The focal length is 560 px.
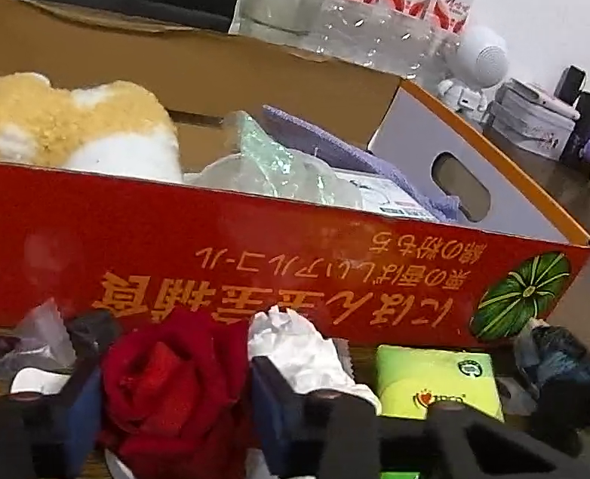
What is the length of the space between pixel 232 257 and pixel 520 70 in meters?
0.72

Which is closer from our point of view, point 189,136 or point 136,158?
point 136,158

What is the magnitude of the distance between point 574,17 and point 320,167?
0.72 metres

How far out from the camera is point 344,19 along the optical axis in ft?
1.90

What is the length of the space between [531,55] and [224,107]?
1.859 ft

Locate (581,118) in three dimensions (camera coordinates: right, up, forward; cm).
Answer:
(43.7, 17.4, 75.4)

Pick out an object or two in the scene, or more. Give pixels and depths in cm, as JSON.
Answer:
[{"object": "green tissue pack", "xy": [438, 381], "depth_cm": 20.2}, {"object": "plush toy", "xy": [69, 128], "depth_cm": 22.6}, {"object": "red cardboard box", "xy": [46, 241], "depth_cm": 16.4}, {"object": "red rose", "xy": [174, 407], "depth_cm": 12.5}, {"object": "wrapped candy", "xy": [1, 351], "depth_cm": 16.7}]

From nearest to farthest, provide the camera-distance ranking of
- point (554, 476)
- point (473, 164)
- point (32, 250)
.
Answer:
point (554, 476) → point (32, 250) → point (473, 164)

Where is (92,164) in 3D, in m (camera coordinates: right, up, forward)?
(-0.080, 0.030, 0.212)

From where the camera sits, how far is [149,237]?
17.5cm

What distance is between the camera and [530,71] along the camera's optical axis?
0.77m

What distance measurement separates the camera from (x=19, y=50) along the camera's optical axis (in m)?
0.32

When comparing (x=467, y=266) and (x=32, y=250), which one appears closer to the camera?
(x=32, y=250)

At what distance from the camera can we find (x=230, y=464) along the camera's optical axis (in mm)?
129

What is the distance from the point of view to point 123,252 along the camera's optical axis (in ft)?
0.58

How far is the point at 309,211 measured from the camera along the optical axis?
0.19 metres

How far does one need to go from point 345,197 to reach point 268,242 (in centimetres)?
6.9

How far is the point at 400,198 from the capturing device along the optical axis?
292 mm
